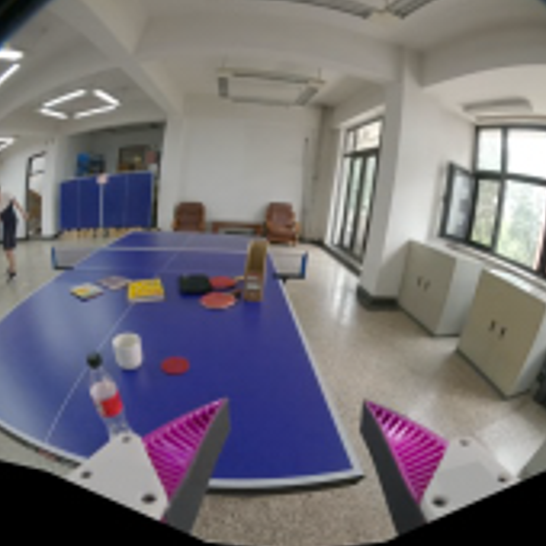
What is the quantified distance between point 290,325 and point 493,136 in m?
4.24

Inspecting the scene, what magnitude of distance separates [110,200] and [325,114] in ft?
19.64

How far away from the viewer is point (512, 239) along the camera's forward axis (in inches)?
105.19

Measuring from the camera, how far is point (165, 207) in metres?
6.44

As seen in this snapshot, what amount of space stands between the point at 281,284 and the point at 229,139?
595.4 centimetres

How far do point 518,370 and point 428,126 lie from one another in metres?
3.07

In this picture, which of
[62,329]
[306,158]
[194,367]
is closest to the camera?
[194,367]

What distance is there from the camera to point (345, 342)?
2529 millimetres

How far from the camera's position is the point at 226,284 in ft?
4.96

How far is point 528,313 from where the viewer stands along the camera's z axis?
151.7 centimetres

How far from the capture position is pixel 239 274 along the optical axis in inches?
68.41

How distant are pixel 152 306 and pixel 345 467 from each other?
103.4cm

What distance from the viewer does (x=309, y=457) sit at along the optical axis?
20.24 inches

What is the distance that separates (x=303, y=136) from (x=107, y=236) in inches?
224.96

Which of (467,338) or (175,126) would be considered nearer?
(467,338)

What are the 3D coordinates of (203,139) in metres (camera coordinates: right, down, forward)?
(-1.757, -3.335, 6.295)

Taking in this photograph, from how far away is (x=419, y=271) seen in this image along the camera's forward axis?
3.08m

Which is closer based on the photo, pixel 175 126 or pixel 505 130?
pixel 505 130

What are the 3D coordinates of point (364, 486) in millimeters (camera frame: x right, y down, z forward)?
(441, 1064, 1047)

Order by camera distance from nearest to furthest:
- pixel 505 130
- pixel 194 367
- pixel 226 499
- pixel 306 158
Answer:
pixel 194 367, pixel 226 499, pixel 505 130, pixel 306 158

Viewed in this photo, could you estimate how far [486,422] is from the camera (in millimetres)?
1370

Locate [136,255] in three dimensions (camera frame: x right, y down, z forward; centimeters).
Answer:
(-108.1, -15.8, 203.8)

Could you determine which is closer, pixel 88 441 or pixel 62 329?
pixel 88 441
